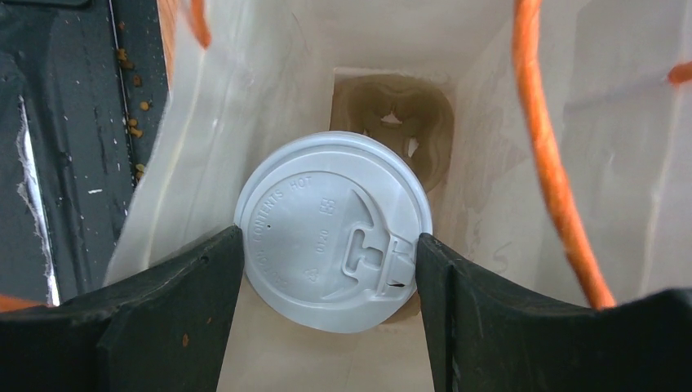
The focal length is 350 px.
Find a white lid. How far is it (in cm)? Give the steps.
Pixel: (332, 210)
Edges: (305, 324), (357, 134)
Span in the image = sqrt((357 - 305)**2 + (324 - 134)**2) = 197 px
Actual span ~ 8.3 cm
Distance = focal length * actual span / span in the image = 350 * 8.3 / 197 = 14.7 cm
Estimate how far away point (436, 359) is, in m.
0.113
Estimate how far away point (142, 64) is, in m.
0.295
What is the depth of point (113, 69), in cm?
27.5
